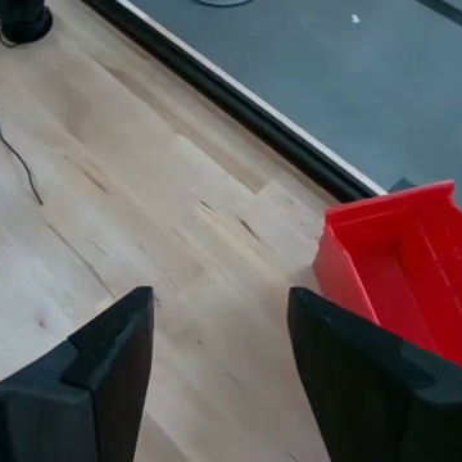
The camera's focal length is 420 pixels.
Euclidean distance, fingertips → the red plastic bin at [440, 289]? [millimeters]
Around 302 millimetres.
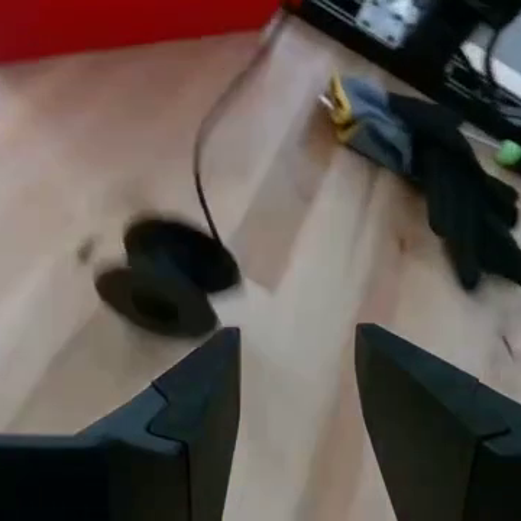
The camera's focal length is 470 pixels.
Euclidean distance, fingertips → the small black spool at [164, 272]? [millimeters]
Around 140 millimetres.
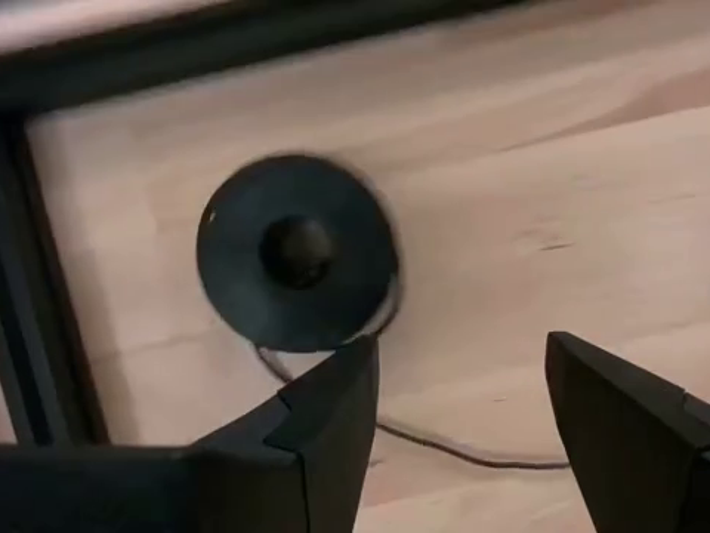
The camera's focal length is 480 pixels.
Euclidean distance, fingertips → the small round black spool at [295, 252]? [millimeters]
Around 95 millimetres.
